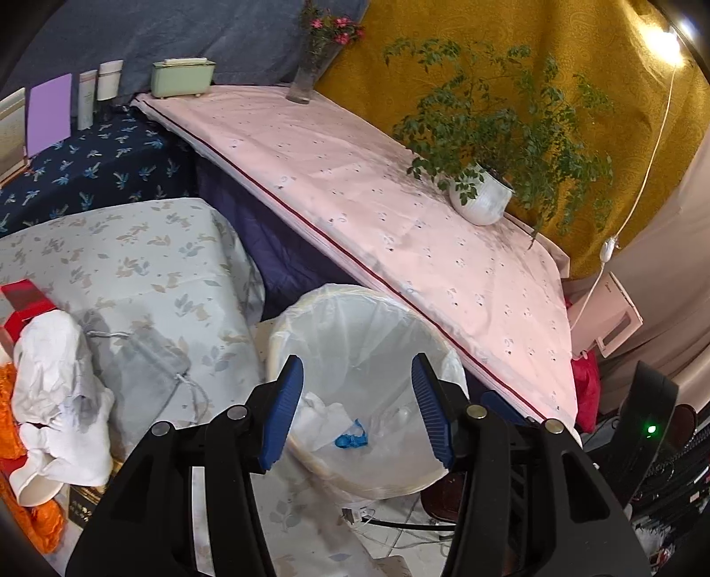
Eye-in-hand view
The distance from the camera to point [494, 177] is 60.4 cm.
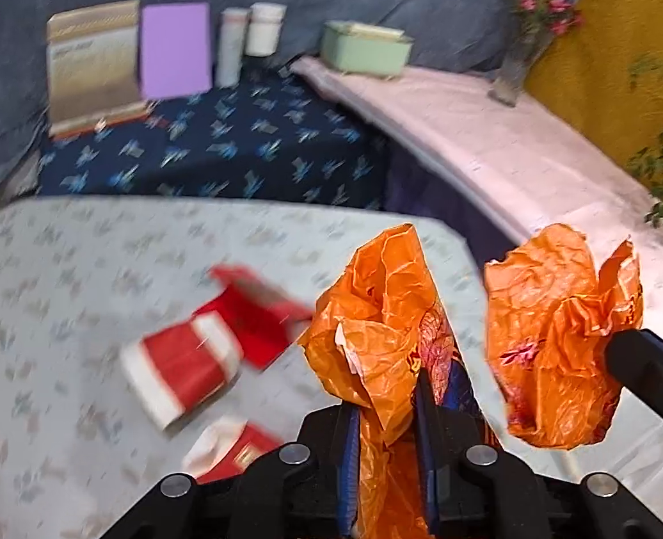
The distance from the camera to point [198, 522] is 6.6 cm.
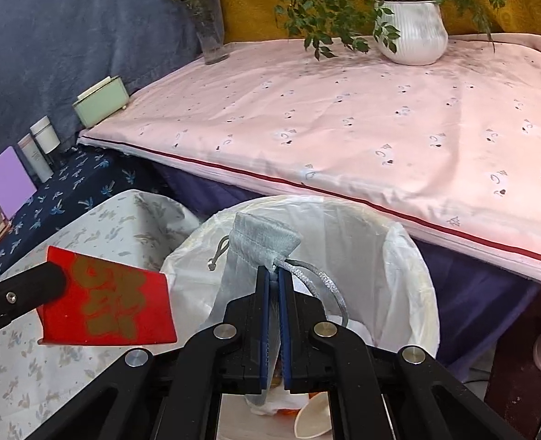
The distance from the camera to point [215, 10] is 85.9 cm.
